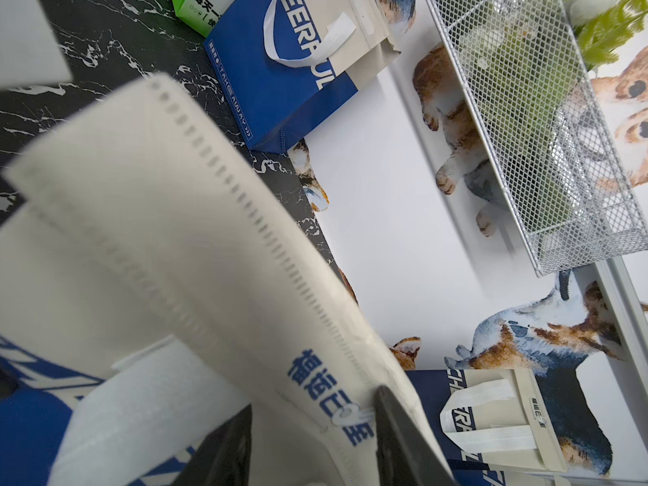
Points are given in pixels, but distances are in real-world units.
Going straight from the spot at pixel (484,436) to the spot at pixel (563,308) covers 10.2 inches.
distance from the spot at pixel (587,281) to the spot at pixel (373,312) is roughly 14.7 inches
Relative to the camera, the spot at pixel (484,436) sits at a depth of 15.0 inches.
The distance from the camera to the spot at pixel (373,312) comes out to 24.8 inches.
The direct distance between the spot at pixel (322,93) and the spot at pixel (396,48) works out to 4.7 inches.
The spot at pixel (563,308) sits 18.9 inches from the camera.
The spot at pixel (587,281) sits 18.1 inches from the camera.
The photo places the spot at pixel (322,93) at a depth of 16.9 inches.
